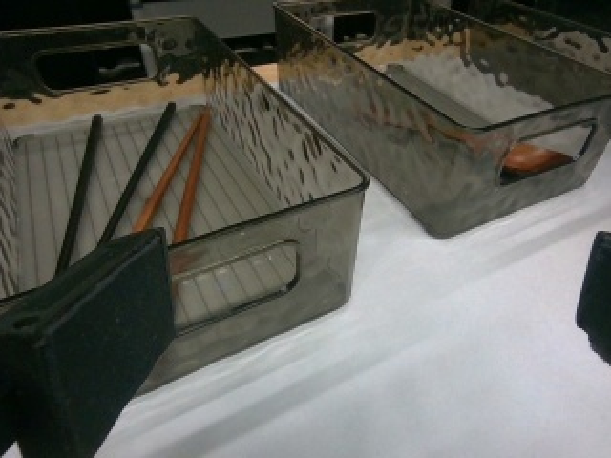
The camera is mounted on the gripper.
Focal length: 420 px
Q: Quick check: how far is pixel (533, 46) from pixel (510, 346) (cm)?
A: 24.2 centimetres
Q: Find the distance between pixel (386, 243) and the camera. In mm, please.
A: 253 millimetres
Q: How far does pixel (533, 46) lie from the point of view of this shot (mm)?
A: 310 millimetres
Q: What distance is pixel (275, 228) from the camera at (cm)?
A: 15.6 centimetres
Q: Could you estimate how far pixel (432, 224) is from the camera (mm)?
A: 253 millimetres
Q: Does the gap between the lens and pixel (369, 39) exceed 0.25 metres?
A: Yep
